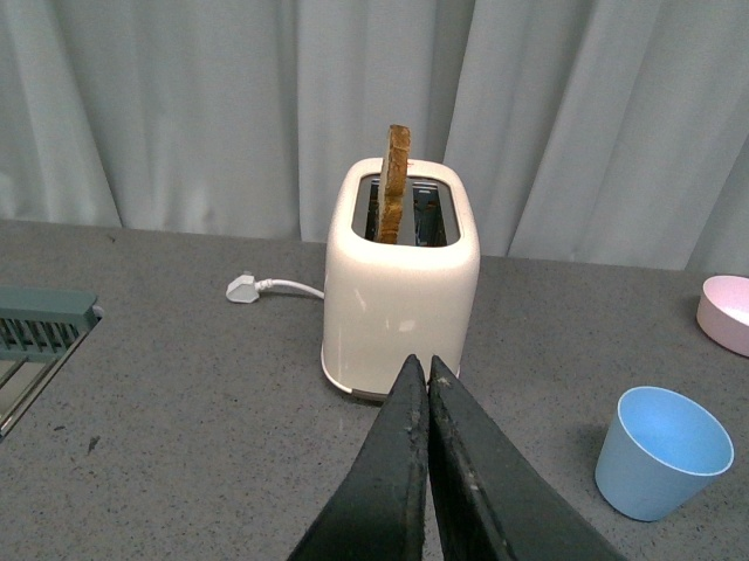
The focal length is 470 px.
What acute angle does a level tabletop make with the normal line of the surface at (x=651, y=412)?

14 degrees

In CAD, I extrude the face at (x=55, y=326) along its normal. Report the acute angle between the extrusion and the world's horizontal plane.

12 degrees

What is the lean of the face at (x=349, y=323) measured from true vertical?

1 degree

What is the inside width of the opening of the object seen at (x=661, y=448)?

7.1 centimeters

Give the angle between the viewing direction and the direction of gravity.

56 degrees

